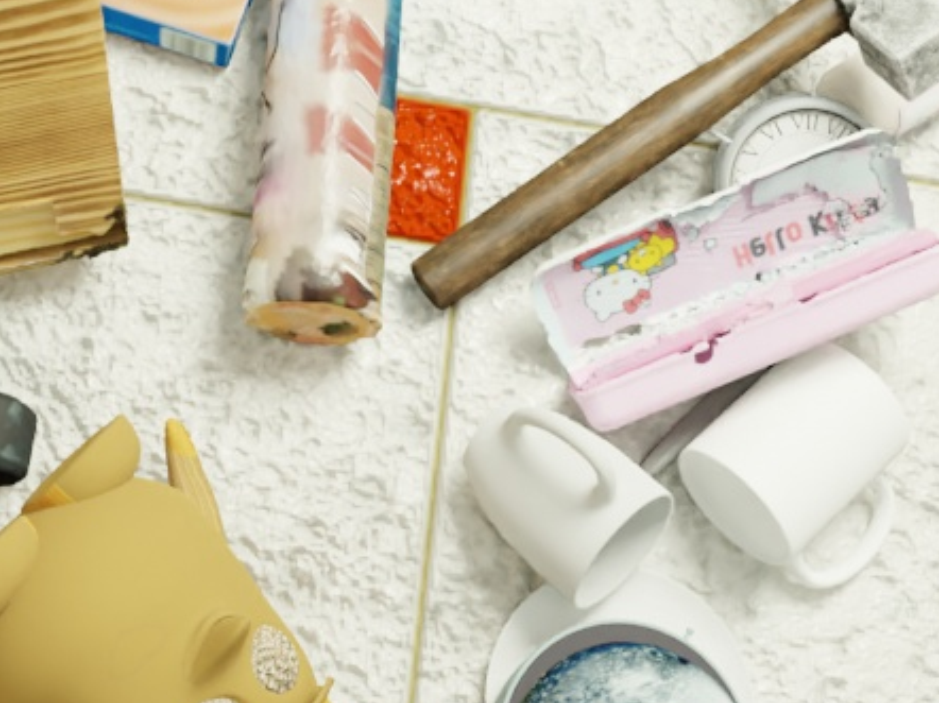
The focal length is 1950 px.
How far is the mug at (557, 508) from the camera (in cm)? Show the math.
Edge pixels: (484, 429), (638, 568)
Physical size ≈ 10.1 cm
Size in pixels = √((638 - 484)² + (568 - 429)²) = 207 px
Depth = focal length × physical size / size in pixels = 1950 × 10.1 / 207 = 95.1 cm
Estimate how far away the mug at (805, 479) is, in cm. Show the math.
Edge pixels: (735, 545), (891, 389)
Physical size ≈ 11.2 cm
Size in pixels = √((891 - 735)² + (545 - 389)²) = 221 px
Depth = focal length × physical size / size in pixels = 1950 × 11.2 / 221 = 98.8 cm
